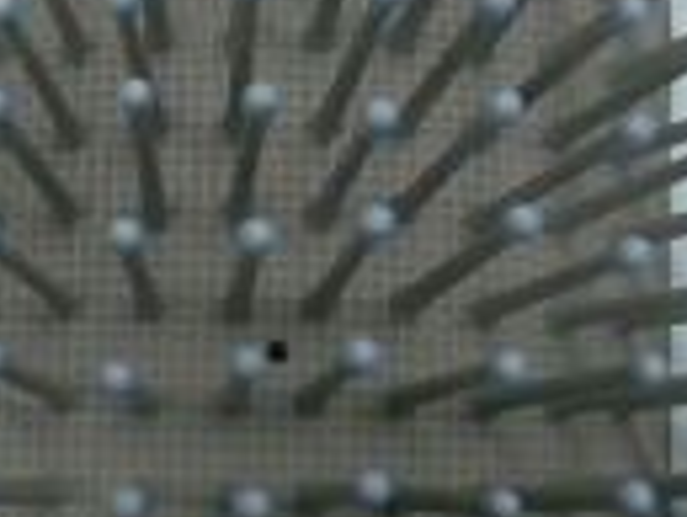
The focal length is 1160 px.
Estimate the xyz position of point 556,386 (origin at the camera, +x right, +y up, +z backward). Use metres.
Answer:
(0.014, -0.009, -0.080)

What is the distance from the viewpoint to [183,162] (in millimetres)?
84

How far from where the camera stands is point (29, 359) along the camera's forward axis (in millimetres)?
80

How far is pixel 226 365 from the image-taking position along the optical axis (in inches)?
3.21

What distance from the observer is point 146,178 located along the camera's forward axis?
0.077 meters

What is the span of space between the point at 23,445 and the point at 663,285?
48 mm

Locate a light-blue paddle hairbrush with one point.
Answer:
(263, 146)

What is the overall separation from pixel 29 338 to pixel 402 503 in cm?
2.8

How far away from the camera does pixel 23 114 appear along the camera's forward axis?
83 mm

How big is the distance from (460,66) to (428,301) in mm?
16

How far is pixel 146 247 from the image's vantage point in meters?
0.082

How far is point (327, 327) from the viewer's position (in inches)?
3.31

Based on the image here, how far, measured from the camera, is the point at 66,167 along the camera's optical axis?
0.084 metres

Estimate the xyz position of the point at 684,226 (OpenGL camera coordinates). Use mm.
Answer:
(24, 2, -88)
